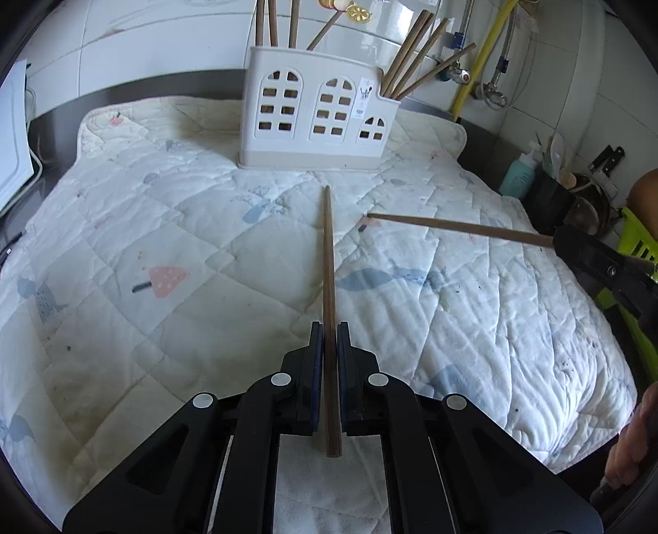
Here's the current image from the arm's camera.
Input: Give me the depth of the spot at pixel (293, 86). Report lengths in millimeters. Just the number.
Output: 212
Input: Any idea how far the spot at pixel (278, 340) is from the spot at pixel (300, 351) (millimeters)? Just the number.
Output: 32
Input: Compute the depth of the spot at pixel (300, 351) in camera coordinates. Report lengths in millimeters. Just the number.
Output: 99
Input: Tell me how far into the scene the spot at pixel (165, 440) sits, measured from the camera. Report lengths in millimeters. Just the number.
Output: 45
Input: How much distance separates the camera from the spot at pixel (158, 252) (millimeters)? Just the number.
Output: 149
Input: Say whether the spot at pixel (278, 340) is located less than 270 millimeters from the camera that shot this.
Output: yes
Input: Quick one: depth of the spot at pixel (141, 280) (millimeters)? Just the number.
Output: 129
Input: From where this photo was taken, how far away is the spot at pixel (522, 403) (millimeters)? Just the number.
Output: 117
